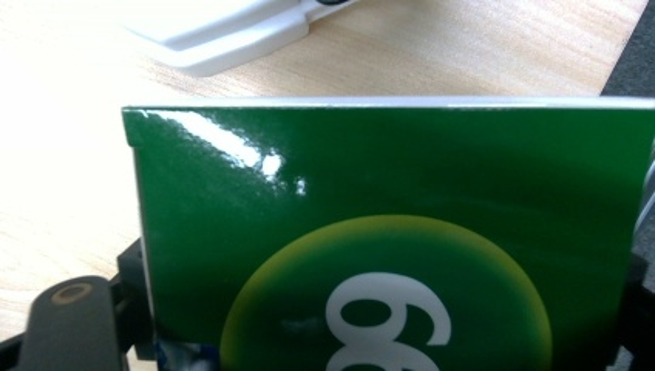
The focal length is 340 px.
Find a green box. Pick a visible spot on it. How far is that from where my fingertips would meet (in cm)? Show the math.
Where the fingertips would meet: pixel (353, 204), depth ≈ 11.2 cm
Green box: pixel (388, 234), depth ≈ 4.6 cm
Ahead = object depth − fingertip depth = 4.6 − 11.2 = -6.6 cm
Right of the fingertips ≈ 0.0 cm
Down from the fingertips ≈ 0.0 cm
Straight-line distance = √(ahead² + right² + down²) = √((-6.6)² + 0.0² + 0.0²) = 6.6 cm
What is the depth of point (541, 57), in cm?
11.6
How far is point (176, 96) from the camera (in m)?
0.120
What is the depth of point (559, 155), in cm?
4.3
